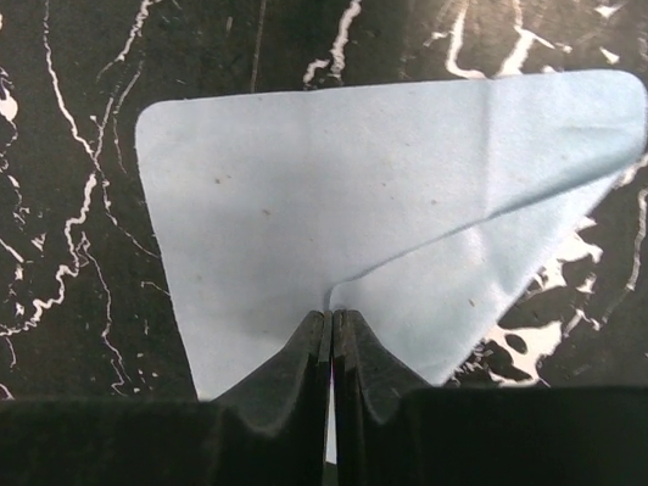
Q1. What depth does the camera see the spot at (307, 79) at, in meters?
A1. Approximately 0.128 m.

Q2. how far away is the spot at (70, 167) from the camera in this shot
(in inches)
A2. Approximately 5.7 in.

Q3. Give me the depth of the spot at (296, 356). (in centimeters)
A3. Approximately 10.3 cm.

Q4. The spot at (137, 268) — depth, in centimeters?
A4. Approximately 15.7 cm.

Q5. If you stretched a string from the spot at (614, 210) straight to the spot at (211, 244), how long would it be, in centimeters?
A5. Approximately 12.0 cm.

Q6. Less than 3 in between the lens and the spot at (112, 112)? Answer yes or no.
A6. No.

